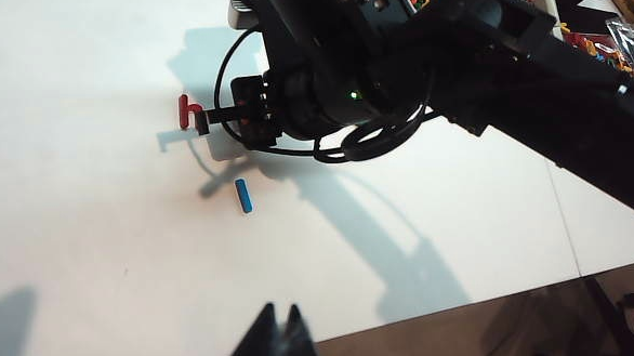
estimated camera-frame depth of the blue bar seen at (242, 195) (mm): 451
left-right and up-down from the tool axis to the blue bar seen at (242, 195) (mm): 72 left, then 195 down
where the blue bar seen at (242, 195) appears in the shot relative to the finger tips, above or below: above
